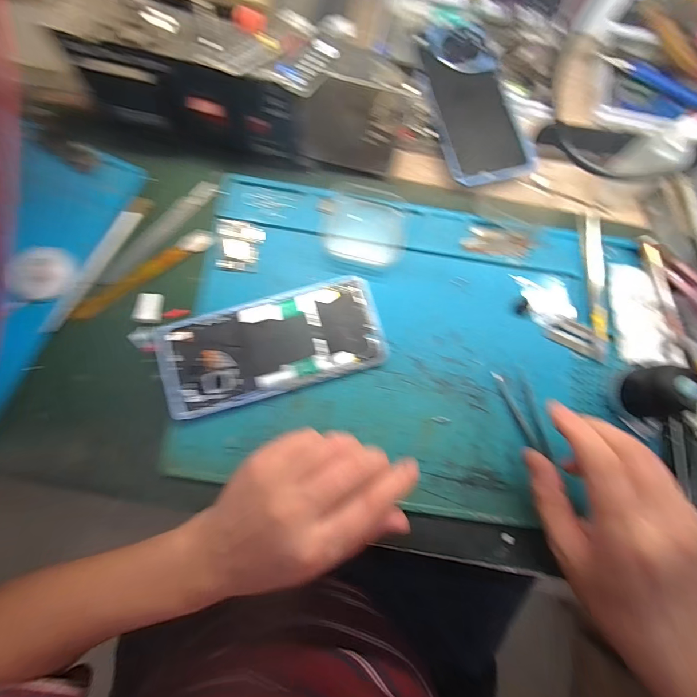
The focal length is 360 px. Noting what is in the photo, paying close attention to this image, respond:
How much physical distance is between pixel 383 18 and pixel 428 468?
410 millimetres

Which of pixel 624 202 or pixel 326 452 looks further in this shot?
pixel 624 202

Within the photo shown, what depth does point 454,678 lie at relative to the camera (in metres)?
0.449

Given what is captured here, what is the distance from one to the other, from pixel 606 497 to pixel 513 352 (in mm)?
123

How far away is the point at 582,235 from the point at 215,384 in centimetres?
32.6

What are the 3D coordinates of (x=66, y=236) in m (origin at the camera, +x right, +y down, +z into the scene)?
(-0.224, -0.089, 0.285)

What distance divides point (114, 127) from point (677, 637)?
527 millimetres

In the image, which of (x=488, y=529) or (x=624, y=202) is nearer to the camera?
(x=488, y=529)

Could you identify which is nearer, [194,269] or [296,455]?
[296,455]

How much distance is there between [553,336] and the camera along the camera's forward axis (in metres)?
0.299

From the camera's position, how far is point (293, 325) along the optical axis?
0.911 feet

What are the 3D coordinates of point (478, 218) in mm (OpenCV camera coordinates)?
(114, -114, 316)

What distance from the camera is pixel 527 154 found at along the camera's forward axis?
0.313m

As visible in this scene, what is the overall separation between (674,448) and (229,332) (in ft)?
1.181

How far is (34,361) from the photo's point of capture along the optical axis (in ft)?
0.895

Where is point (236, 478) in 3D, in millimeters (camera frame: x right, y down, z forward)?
(-71, 82, 227)

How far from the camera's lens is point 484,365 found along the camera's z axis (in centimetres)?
29.2

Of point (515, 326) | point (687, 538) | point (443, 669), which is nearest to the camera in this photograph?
point (687, 538)

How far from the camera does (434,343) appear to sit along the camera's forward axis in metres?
0.296

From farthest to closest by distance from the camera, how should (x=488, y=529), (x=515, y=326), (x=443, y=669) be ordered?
(x=443, y=669)
(x=515, y=326)
(x=488, y=529)

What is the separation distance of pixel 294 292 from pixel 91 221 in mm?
176

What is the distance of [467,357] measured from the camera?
0.294m

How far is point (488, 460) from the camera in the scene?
27.9cm
